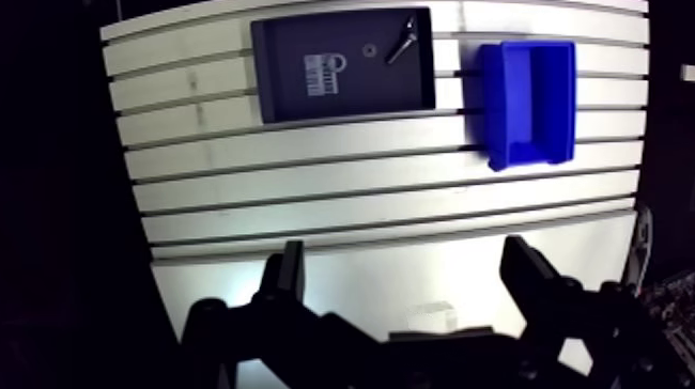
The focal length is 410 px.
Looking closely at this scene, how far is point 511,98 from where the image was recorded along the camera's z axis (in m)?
0.508

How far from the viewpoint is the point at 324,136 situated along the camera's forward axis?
517 mm

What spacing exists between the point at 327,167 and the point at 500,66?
0.826ft

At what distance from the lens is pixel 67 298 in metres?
1.493

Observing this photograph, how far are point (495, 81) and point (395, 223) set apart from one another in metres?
0.238

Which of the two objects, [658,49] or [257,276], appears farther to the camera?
[658,49]

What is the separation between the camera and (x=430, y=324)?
2.051ft

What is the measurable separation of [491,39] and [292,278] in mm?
469

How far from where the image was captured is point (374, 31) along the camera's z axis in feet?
1.530

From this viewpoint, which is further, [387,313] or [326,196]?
[387,313]

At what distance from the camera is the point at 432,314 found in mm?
618

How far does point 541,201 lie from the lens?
570 millimetres

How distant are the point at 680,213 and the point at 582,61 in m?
1.929

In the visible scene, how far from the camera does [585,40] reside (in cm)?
48.8

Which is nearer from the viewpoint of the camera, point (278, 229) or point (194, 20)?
point (194, 20)

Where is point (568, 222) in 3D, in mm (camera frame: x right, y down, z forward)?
(349, 43, 580)

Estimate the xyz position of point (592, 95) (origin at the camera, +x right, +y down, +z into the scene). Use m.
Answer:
(0.361, -0.146, 0.512)
